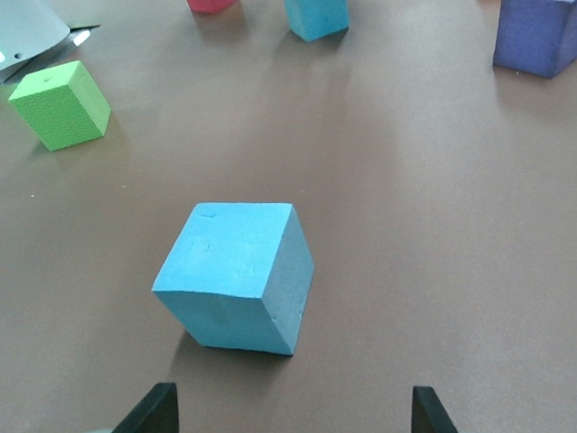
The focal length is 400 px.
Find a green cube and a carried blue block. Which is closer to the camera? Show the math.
Green cube: pixel (58, 100), depth ≈ 39.7 cm
Carried blue block: pixel (314, 20), depth ≈ 48.5 cm
Compare the depths: 39.7 < 48.5
Closer to the camera: green cube
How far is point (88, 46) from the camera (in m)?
0.638
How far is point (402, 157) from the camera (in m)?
0.321
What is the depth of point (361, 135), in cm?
34.9
